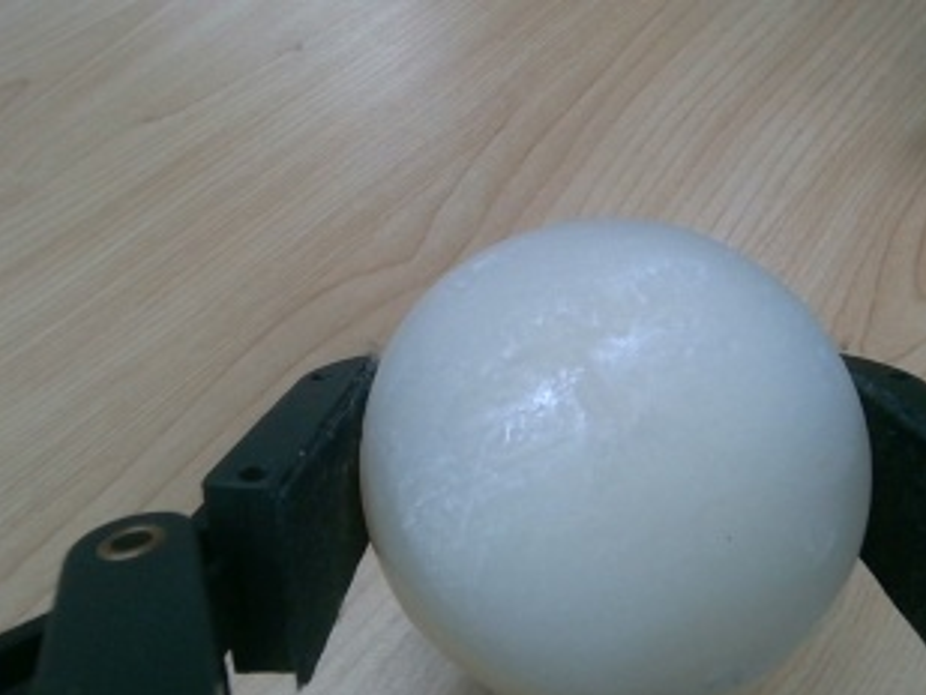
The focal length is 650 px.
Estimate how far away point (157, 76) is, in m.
0.224
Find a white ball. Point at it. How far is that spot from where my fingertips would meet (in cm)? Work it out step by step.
Where the fingertips would meet: at (589, 403), depth: about 11.4 cm
White ball: at (615, 444), depth: about 6.8 cm
Ahead = object depth - fingertip depth = 6.8 - 11.4 = -4.6 cm
Right of the fingertips: about -0.1 cm
Down from the fingertips: about 0.1 cm
Straight-line distance = sqrt(ahead^2 + right^2 + down^2) = sqrt((-4.6)^2 + (-0.1)^2 + 0.1^2) = 4.6 cm
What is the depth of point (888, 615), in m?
0.141
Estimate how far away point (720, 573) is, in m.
0.066
